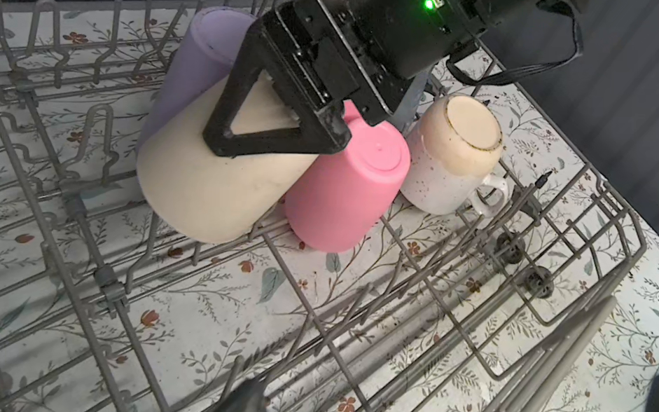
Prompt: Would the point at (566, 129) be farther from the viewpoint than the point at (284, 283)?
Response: yep

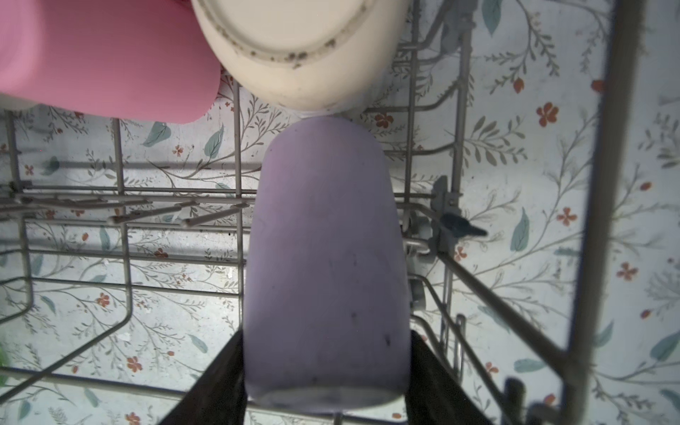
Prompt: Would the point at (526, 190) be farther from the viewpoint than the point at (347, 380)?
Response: yep

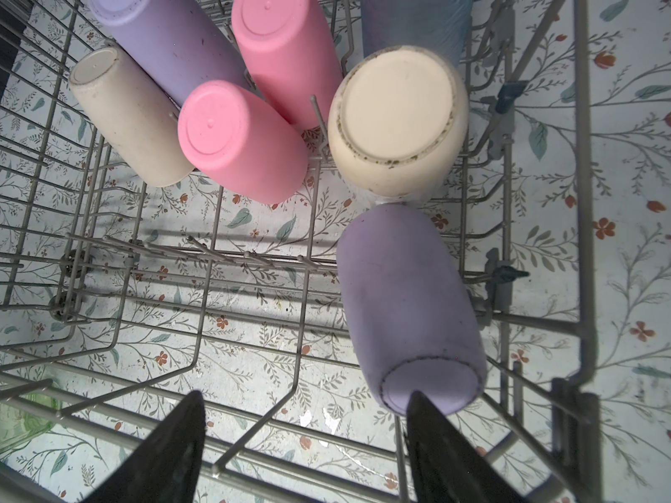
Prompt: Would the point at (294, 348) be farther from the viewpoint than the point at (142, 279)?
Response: nope

